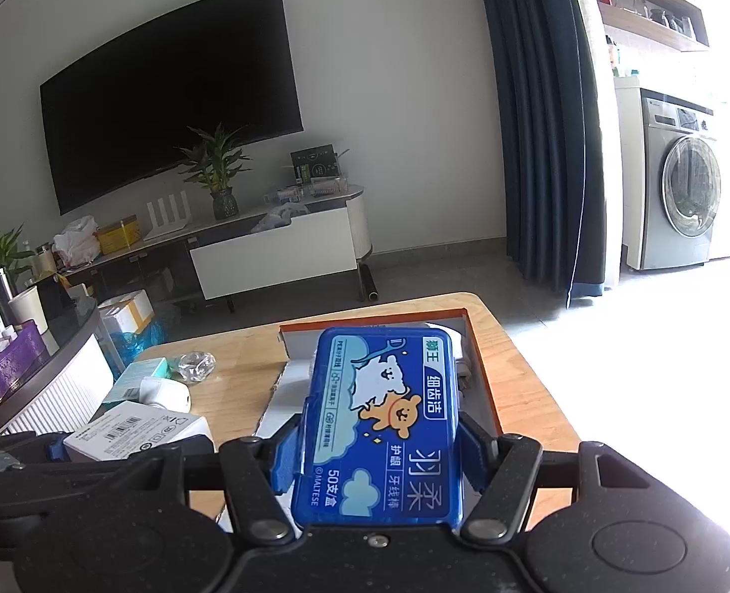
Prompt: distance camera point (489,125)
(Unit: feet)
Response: about 5.0 feet

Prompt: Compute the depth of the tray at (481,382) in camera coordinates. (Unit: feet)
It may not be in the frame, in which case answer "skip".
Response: about 1.0 feet

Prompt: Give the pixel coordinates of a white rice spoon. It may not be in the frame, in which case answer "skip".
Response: skip

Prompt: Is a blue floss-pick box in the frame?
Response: yes

